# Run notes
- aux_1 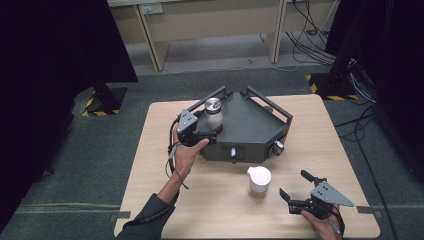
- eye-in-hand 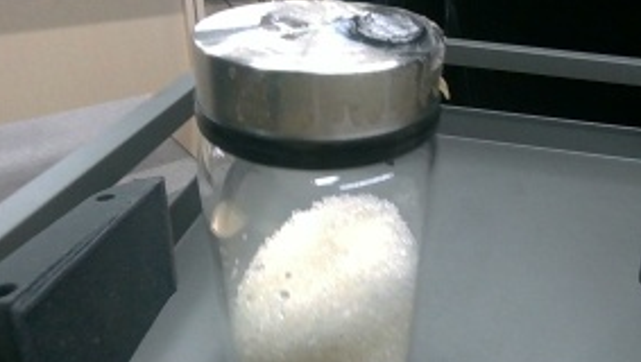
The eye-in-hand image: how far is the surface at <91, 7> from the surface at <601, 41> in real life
My estimate is 118 cm.
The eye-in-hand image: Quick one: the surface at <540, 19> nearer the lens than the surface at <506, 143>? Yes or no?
No
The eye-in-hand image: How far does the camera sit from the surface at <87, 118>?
Close to 196 cm.
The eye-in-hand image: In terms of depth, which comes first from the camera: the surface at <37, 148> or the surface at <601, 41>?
The surface at <601, 41>, I think.
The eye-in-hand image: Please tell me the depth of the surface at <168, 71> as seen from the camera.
Depth: 142 cm.
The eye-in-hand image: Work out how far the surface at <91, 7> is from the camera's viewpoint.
Roughly 126 cm.
